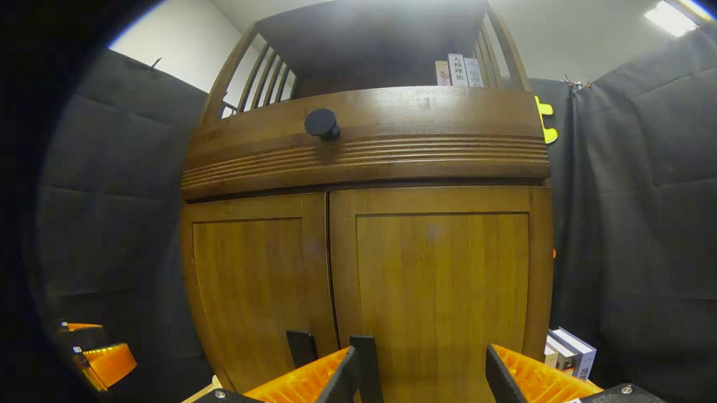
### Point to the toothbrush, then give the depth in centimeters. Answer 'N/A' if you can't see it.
N/A

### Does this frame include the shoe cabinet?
Yes.

